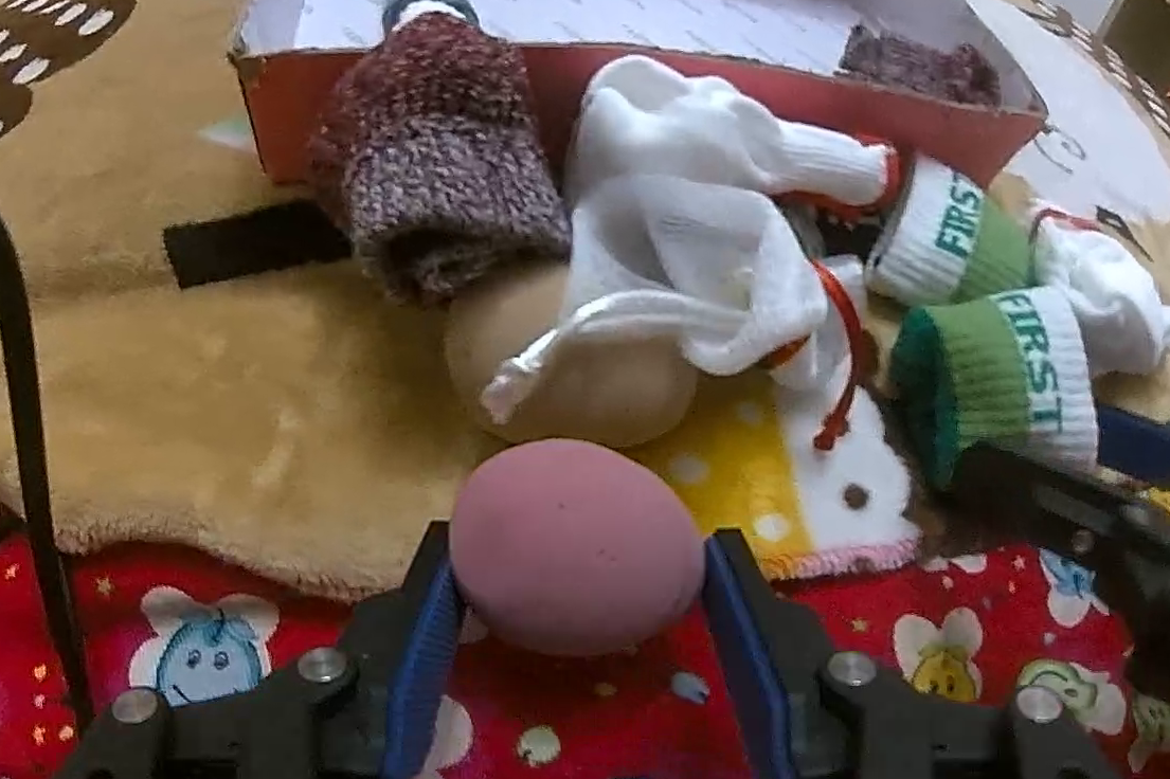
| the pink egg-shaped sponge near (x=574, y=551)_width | 0.042 meters |
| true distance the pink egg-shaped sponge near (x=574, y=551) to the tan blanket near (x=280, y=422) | 0.081 meters |
